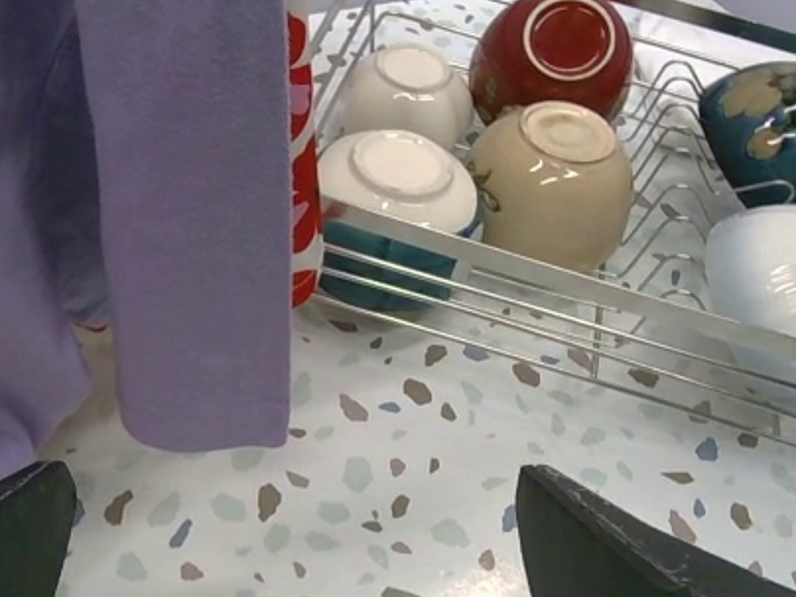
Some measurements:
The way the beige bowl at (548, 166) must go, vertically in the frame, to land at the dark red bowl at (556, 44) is up.
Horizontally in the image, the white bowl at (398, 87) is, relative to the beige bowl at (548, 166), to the left.
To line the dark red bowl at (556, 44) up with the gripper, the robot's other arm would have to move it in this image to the left.
